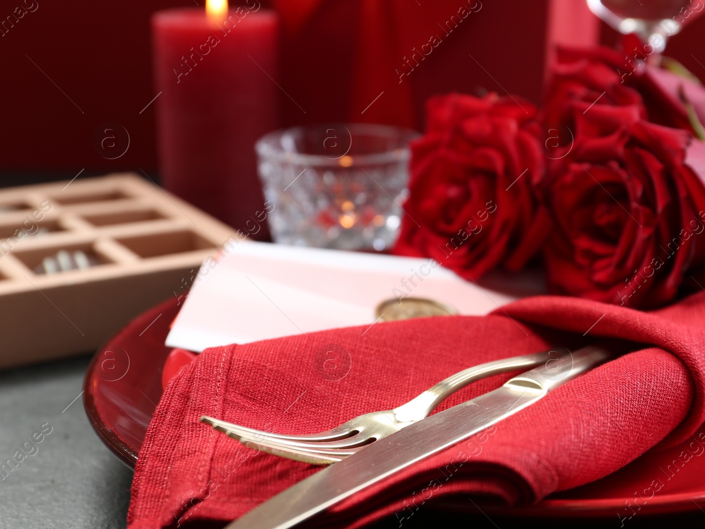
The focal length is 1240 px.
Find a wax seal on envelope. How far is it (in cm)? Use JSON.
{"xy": [411, 309], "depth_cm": 43.2}
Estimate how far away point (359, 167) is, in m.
0.52
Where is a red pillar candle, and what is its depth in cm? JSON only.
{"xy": [217, 99], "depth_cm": 57.2}
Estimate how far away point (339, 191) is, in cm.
52.6
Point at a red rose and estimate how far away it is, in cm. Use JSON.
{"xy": [643, 210], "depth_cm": 41.6}
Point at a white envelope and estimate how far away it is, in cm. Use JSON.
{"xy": [315, 292], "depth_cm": 44.0}
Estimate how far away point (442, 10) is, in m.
0.57
